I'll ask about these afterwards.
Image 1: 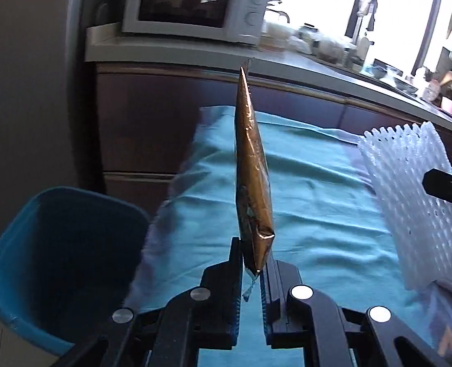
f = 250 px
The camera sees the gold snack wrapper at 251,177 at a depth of 0.089 meters.
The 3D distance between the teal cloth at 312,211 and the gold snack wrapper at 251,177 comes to 0.204 meters.
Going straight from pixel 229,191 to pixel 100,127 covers 0.536 meters.
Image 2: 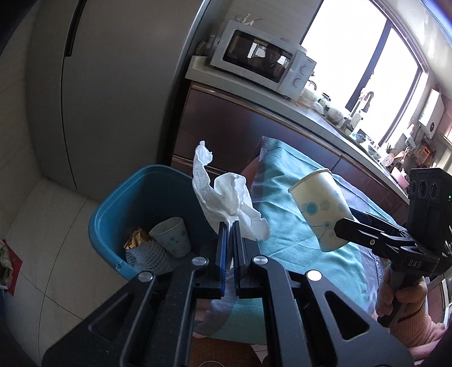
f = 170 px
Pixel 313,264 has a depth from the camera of 0.209 meters.
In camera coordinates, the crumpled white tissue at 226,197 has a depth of 0.124 meters.
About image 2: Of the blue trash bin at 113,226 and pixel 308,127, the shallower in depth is the blue trash bin at 113,226.
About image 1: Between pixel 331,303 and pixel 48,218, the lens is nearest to pixel 331,303.
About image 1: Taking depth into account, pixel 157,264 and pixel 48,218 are 0.234 meters apart.
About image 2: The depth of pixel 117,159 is 0.635 meters.
